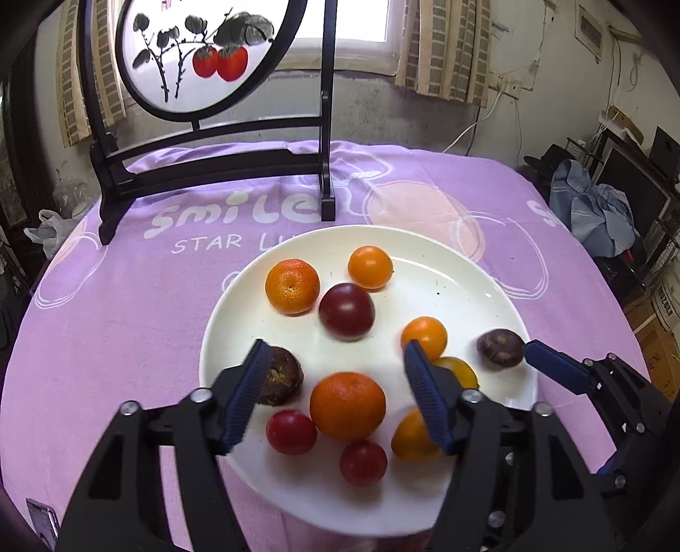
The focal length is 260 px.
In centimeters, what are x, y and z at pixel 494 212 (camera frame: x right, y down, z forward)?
(23.7, -10.1, 32.9)

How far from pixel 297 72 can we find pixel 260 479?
3.227ft

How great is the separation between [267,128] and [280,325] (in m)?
0.24

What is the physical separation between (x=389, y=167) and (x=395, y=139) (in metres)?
0.64

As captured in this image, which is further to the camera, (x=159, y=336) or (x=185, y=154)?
(x=185, y=154)

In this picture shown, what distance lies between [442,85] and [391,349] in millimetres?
777

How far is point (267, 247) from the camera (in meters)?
0.26

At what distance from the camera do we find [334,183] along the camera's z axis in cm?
36.1

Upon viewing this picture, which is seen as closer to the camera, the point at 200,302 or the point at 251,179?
the point at 200,302

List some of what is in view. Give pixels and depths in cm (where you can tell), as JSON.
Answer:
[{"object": "white plate", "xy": [489, 289], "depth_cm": 21.3}, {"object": "phone", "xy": [41, 522]}, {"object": "dark red plum", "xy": [347, 312], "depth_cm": 18.3}, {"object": "black wooden stand", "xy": [213, 170], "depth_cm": 31.1}]

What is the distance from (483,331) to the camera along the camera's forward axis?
0.675 ft

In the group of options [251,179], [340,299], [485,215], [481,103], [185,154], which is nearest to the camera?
[340,299]

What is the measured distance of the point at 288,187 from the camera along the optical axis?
344mm

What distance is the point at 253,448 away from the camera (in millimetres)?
131

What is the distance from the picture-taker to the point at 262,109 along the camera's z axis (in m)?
0.76

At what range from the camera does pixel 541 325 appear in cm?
21.2

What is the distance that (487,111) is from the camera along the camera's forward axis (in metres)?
0.76

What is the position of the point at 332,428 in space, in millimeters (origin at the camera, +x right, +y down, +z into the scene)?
(-2, 83, 129)
